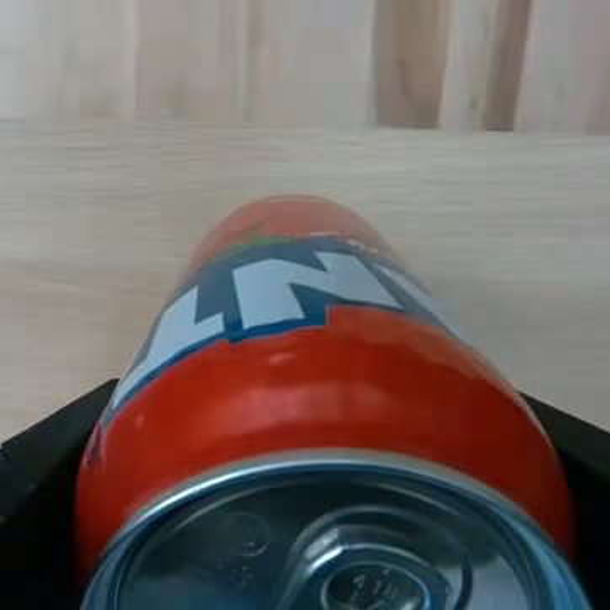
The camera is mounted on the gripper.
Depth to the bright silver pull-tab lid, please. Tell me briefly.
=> Close to 5.9 cm.
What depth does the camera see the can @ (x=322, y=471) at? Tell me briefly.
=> It's roughly 5.5 cm from the lens.
